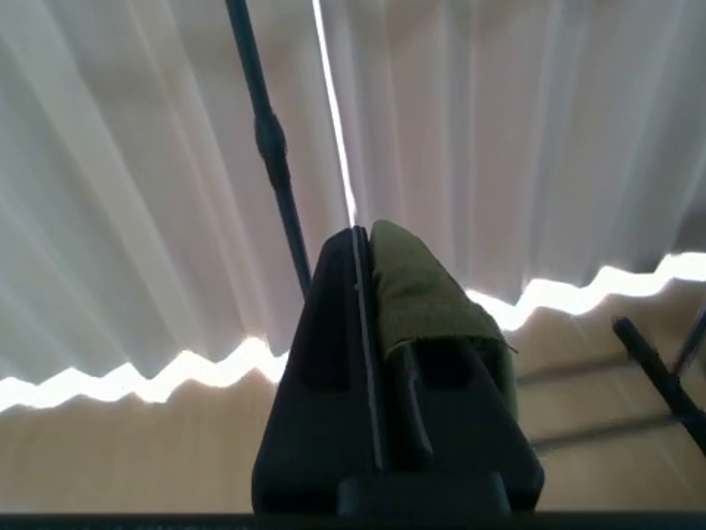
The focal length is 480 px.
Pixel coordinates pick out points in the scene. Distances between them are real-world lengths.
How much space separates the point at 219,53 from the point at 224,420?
2.863ft

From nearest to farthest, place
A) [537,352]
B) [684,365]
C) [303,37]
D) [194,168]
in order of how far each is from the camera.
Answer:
[303,37], [194,168], [684,365], [537,352]

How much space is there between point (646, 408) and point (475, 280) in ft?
1.542

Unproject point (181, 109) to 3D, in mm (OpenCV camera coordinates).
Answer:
(-290, -263, 794)

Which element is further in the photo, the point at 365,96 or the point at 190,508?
the point at 190,508

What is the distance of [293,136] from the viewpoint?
883 millimetres

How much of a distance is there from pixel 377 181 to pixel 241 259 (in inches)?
13.13

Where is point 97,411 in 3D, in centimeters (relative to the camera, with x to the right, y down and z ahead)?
(-70.0, 40.1, 127.6)

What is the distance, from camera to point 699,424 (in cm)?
104.1

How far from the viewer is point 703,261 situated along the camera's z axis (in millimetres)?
1323

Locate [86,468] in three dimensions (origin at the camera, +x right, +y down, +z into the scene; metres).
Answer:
(-0.672, 0.513, 1.166)

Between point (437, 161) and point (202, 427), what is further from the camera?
point (202, 427)

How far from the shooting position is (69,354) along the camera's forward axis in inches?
46.88

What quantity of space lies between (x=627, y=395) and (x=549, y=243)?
15.38 inches

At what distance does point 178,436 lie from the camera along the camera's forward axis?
119.8cm

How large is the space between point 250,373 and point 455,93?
87.5 centimetres

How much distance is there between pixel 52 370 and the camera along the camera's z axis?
123.4 centimetres

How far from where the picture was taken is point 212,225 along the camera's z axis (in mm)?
982

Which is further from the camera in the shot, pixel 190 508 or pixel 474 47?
pixel 190 508

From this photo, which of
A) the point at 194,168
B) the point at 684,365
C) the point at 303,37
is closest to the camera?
the point at 303,37

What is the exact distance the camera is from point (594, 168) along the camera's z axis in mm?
1052

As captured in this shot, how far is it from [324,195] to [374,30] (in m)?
0.316

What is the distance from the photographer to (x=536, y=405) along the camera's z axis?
1.140m
